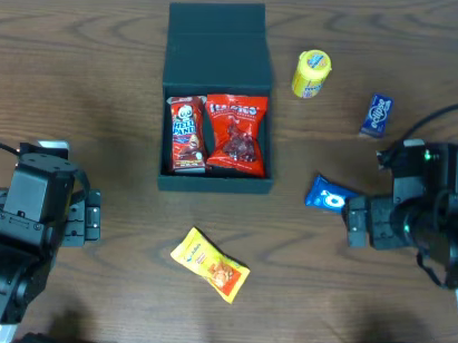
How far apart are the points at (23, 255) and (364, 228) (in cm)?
41.9
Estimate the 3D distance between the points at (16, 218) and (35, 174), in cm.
4.9
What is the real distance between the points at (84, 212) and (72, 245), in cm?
4.6
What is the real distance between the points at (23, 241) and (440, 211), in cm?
43.5
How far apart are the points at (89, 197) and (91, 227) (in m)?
0.04
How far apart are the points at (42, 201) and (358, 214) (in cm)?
39.0
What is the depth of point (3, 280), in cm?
44.3
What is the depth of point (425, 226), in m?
0.55
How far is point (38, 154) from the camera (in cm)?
53.7
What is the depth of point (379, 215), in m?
0.62
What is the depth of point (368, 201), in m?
0.64
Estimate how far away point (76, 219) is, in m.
0.62
